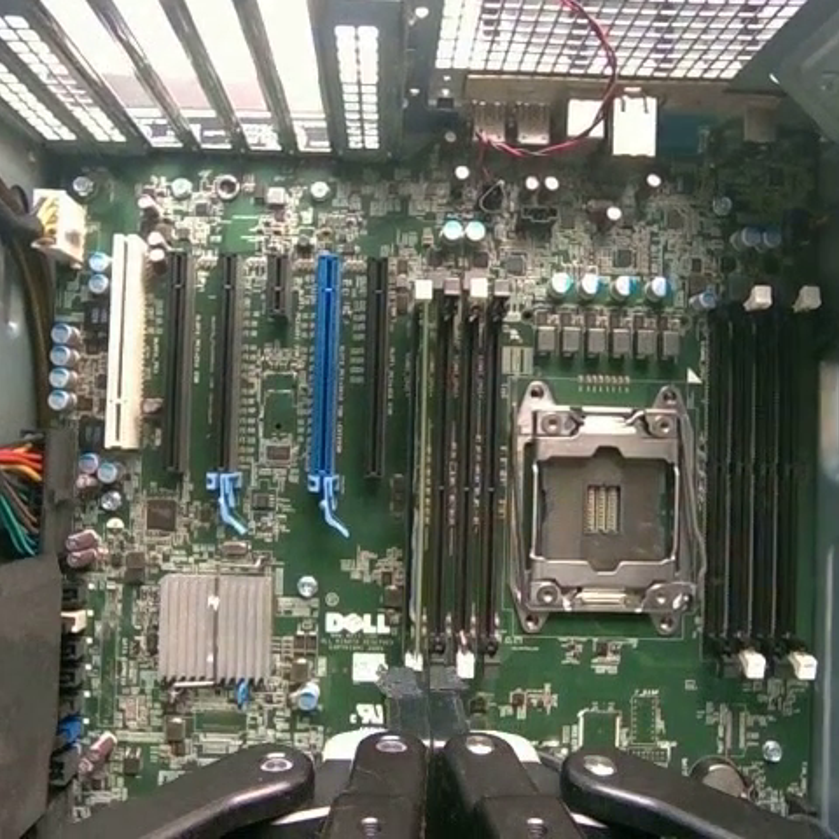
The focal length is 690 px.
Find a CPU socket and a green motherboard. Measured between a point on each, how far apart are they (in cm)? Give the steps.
CPU socket: pixel (595, 499), depth ≈ 28.7 cm
Green motherboard: pixel (231, 554), depth ≈ 28.7 cm
Gap across the image ≈ 15.3 cm
Depth gap = 28.7 - 28.7 = 0.0 cm
Straight-line distance = √(gap across the image² + depth gap²) = √(15.3² + 0.0²) = 15.3 cm
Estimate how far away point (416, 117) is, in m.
0.28
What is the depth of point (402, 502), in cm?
28.9
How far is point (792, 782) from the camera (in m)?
0.29
